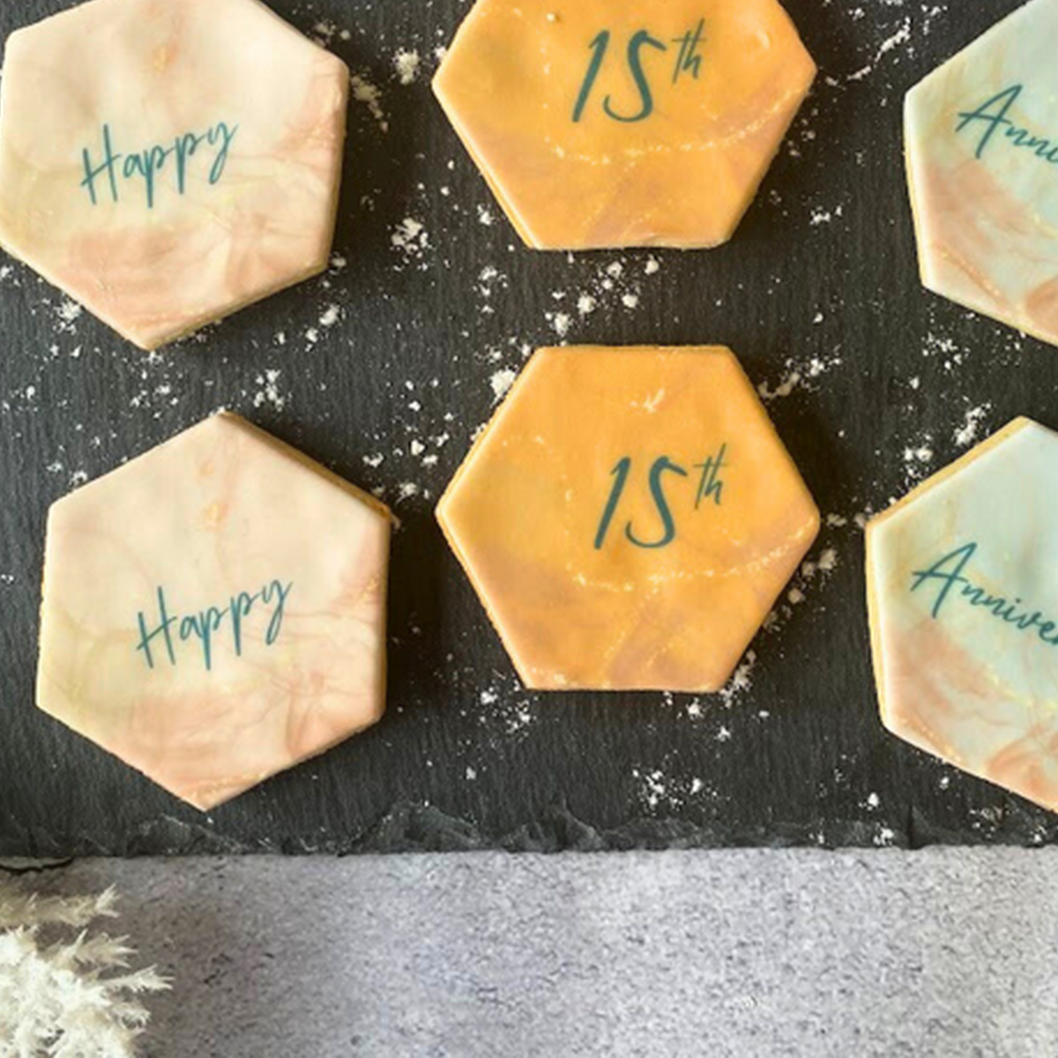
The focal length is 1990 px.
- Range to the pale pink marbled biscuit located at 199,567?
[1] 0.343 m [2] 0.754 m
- [1] 0.343 m
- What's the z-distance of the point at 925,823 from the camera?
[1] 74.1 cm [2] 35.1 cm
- [2] 35.1 cm
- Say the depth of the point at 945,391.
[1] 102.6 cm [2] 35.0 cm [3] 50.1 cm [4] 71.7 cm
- [2] 35.0 cm
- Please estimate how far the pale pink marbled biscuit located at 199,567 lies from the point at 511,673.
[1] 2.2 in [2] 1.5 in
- [1] 2.2 in
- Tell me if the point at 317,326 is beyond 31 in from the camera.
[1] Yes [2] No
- [2] No
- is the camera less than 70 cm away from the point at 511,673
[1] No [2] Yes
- [2] Yes
